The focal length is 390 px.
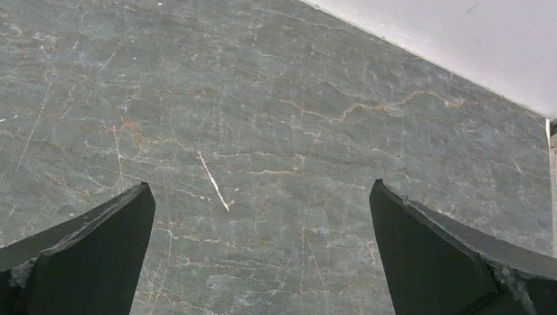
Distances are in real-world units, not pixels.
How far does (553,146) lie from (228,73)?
450 mm

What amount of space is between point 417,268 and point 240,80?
1.226 ft

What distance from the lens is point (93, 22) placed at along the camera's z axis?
0.44m

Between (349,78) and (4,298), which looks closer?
(4,298)

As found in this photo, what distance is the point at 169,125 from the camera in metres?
0.40

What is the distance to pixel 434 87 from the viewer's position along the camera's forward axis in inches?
20.83

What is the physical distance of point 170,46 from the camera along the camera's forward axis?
1.483 ft

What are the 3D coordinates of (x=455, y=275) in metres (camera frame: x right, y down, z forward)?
(0.038, 0.026, 0.087)

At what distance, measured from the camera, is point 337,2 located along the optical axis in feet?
1.83

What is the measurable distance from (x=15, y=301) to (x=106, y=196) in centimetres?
30.2

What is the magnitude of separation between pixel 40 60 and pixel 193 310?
30.3 cm

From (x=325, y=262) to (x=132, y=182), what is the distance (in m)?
0.20

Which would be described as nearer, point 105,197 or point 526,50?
point 105,197

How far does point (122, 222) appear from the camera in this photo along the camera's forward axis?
4.55 inches

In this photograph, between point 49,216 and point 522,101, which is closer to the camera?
point 49,216

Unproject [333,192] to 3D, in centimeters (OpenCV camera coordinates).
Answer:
(5.6, 3.6, 41.0)

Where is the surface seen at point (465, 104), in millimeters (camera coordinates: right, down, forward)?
(249, -71, 527)

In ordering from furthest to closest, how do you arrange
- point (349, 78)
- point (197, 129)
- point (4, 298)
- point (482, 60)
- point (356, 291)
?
point (482, 60)
point (349, 78)
point (197, 129)
point (356, 291)
point (4, 298)

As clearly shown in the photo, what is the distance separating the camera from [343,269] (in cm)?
37.1

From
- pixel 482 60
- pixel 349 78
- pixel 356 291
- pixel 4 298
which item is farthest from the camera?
pixel 482 60

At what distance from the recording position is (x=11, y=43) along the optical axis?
0.40m

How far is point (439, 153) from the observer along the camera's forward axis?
1.551 ft

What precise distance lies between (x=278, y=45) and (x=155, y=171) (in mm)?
232
